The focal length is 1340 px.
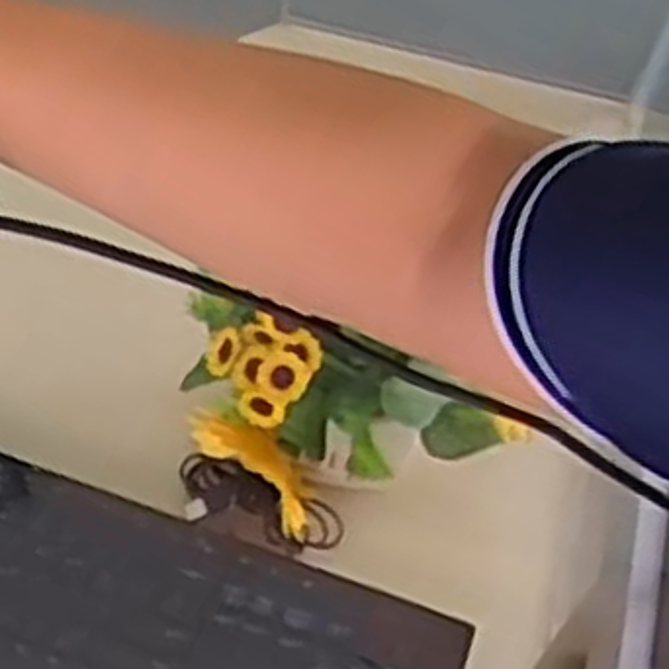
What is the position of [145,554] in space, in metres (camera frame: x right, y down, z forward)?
(-0.109, 0.127, 0.762)

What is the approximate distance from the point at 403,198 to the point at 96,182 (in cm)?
10.0

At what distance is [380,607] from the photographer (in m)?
0.76

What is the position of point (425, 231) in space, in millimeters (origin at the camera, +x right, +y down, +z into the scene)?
(27, -32, 419)

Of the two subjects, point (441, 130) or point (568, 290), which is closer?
point (568, 290)

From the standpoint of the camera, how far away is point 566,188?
0.38 m

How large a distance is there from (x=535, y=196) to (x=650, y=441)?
2.89 inches

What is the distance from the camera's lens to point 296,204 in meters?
0.43

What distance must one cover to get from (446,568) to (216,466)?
14.8cm

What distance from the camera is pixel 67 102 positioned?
1.358 ft

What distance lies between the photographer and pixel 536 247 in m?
0.37

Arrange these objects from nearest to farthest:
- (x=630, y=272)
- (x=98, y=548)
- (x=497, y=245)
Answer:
(x=630, y=272), (x=497, y=245), (x=98, y=548)

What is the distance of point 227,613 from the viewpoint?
754mm

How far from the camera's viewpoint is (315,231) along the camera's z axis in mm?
428

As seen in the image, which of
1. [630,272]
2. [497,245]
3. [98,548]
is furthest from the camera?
[98,548]

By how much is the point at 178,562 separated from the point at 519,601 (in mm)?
194

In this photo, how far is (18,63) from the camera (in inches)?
16.07

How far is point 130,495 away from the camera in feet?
2.66

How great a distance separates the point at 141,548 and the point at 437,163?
41.0 centimetres

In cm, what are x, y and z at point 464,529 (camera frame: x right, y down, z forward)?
(7.3, 11.1, 77.2)

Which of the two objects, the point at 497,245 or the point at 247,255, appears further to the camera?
the point at 247,255

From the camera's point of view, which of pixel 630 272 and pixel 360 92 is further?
pixel 360 92

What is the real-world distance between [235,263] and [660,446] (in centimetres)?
15.3
